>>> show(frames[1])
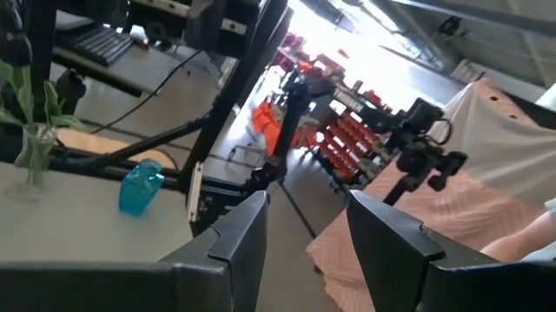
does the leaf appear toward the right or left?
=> Left.
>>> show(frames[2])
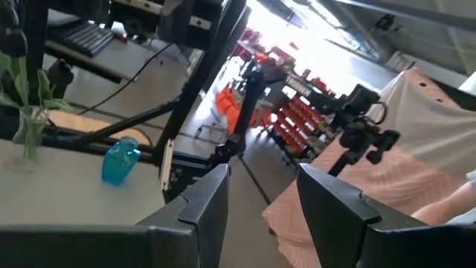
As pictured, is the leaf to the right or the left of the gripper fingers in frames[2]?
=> Left.
